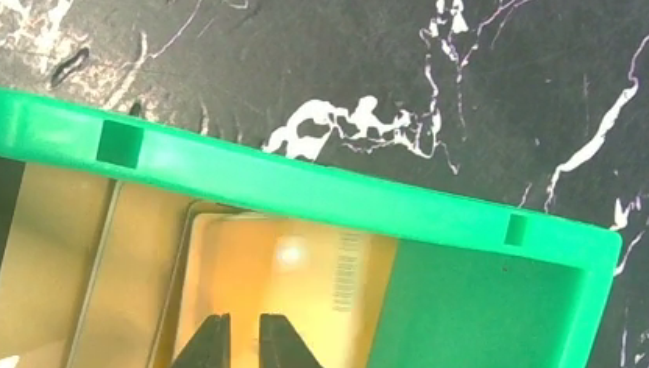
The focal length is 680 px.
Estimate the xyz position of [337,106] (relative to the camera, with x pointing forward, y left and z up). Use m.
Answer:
(0.217, -0.003, 0.024)

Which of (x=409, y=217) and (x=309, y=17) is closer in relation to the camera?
(x=409, y=217)

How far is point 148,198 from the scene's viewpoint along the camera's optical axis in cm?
18.0

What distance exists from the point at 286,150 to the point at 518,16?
0.325ft

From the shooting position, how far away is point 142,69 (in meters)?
0.185

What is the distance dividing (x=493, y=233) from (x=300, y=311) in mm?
69

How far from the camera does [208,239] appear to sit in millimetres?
184

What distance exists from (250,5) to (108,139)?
0.103 meters

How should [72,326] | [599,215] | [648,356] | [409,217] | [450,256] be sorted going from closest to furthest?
[409,217], [72,326], [450,256], [599,215], [648,356]

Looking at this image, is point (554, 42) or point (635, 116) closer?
point (554, 42)

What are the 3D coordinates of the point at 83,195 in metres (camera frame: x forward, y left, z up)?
(0.172, 0.063, -0.003)

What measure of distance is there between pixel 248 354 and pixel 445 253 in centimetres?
6.3

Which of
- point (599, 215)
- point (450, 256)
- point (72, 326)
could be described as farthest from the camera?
point (599, 215)

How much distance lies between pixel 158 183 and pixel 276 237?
0.269 feet

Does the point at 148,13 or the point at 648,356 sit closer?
the point at 148,13

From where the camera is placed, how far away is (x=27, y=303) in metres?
0.169

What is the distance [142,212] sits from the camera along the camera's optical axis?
180 millimetres

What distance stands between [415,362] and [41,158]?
0.134 meters

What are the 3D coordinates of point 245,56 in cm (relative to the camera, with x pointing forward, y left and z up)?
(19.9, 2.3, 3.7)

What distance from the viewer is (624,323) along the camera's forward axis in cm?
30.4

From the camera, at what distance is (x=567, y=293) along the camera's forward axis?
0.553 ft

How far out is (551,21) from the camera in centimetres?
25.5

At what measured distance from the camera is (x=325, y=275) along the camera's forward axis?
7.84 inches
